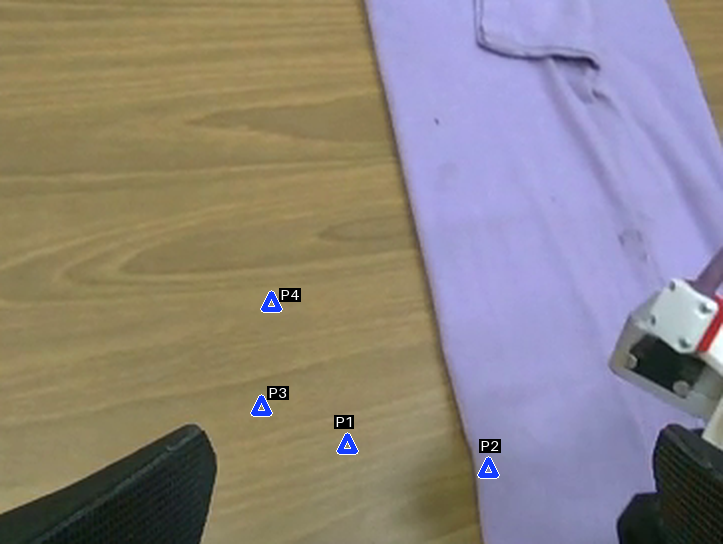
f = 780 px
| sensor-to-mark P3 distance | 359 mm |
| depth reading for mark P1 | 359 mm |
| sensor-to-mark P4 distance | 384 mm |
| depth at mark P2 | 365 mm |
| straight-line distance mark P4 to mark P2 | 131 mm |
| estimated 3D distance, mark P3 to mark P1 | 43 mm |
